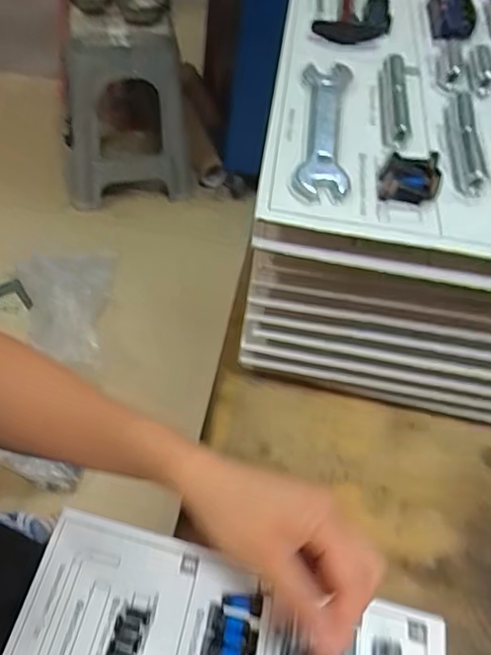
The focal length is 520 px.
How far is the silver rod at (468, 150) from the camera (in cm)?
35.5
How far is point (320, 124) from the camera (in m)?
0.353
